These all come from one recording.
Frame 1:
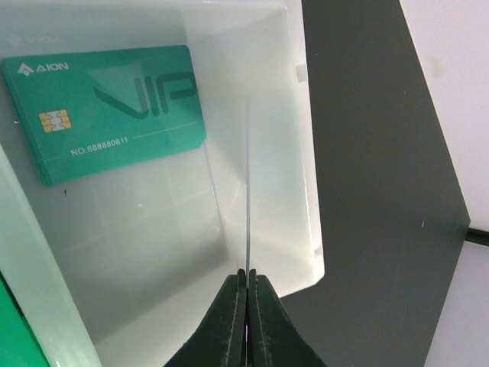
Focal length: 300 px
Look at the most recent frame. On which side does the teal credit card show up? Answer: left
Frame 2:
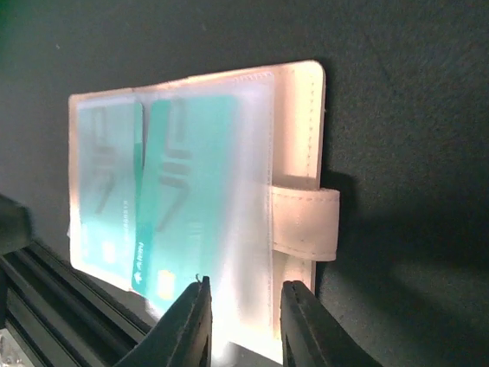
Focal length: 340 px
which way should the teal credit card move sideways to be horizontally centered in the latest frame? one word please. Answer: right
